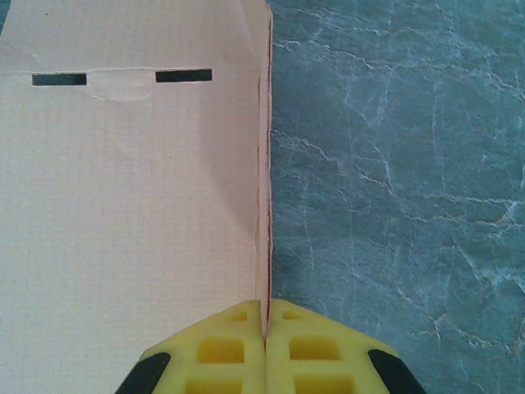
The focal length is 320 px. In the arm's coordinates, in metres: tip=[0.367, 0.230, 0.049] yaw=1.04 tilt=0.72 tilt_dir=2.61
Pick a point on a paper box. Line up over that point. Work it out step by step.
Paper box: at (135, 100)
Spot straight below the gripper: (266, 307)
Offset right in the picture ≈ -0.054 m
Offset up in the picture ≈ 0.081 m
Picture right, in the arm's axes = (cos(yaw), sin(yaw)) = (cos(1.04), sin(1.04)) = (0.506, 0.862)
Picture up, in the arm's axes = (-sin(yaw), cos(yaw)) = (-0.862, 0.506)
Move = offset right * picture right + offset up * picture up = -0.054 * (0.506, 0.862) + 0.081 * (-0.862, 0.506) = (-0.097, -0.006) m
Target = tip + move = (0.367, 0.230) + (-0.097, -0.006) = (0.270, 0.224) m
Distance to move = sqrt((-0.097)^2 + (-0.006)^2) = 0.097 m
Lined up already (within 0.02 m)? 0.097 >= 0.02, so no
